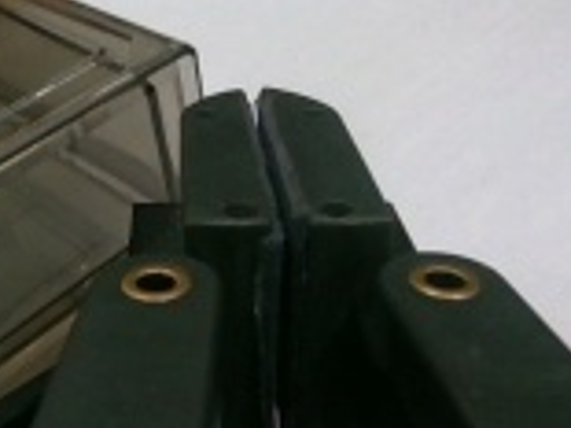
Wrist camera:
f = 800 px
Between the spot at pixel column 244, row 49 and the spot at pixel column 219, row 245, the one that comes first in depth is the spot at pixel column 219, row 245.
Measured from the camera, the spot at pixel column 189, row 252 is 83 millimeters away.
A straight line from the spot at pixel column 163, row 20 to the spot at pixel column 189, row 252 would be 291 millimeters long.
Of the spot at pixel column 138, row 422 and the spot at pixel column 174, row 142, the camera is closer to the spot at pixel column 138, row 422.
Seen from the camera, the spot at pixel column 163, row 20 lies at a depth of 355 millimeters.
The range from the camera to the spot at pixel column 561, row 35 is 319 millimeters.
